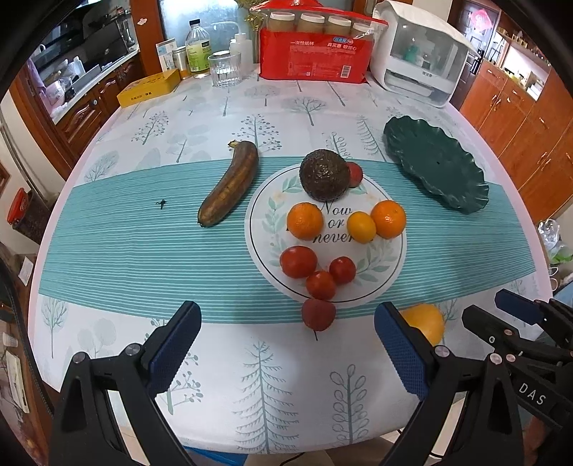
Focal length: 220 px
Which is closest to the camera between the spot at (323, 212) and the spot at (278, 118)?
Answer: The spot at (323, 212)
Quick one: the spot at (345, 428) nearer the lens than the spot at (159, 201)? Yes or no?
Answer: Yes
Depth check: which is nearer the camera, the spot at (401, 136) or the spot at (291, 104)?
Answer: The spot at (401, 136)
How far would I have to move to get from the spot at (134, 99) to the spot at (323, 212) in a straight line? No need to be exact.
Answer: 622 millimeters
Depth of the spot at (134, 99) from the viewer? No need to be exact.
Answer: 415 millimeters
